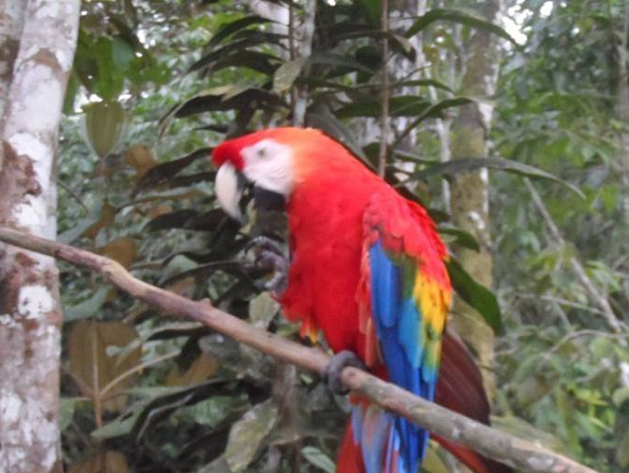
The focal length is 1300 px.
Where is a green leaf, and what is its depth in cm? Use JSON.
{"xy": [488, 164], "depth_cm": 170.9}
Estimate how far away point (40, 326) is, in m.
1.57
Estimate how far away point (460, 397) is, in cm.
166.5
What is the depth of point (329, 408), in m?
1.73
